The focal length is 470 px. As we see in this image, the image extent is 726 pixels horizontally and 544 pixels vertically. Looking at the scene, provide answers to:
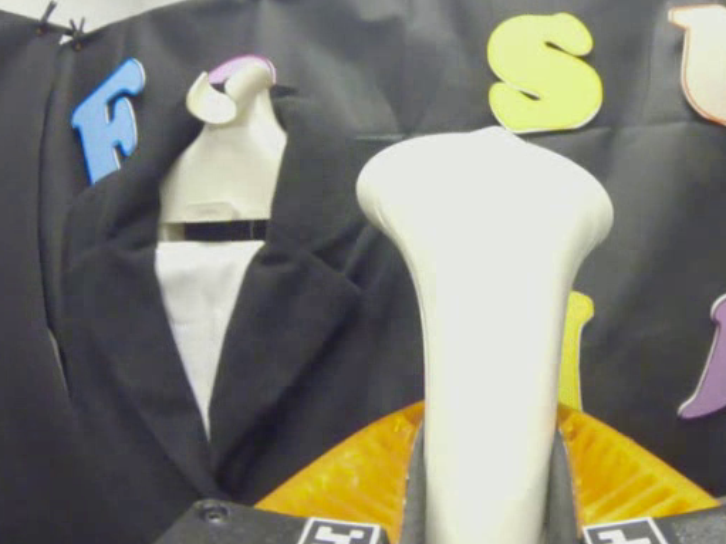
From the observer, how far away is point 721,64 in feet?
1.28

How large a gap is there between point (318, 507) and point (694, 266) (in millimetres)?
524

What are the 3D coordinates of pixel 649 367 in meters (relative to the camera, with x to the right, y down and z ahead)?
(0.325, 0.137, 0.460)

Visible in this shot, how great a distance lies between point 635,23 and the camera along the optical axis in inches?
16.53

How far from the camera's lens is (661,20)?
41.0 centimetres

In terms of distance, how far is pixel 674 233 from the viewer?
43.9 centimetres

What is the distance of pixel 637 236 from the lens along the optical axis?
45.4cm

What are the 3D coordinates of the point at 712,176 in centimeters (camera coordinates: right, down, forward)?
(39.9, -12.4, 41.8)

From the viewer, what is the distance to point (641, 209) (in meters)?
0.45

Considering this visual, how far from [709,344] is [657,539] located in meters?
0.53

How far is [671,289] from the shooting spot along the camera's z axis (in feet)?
1.47

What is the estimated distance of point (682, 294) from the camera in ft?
1.45

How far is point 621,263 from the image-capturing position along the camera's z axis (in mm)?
464

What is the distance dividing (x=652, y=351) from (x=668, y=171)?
247 mm

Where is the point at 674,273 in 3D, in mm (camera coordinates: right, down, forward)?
(349, 8, 444)

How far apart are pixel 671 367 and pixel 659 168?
0.903 ft
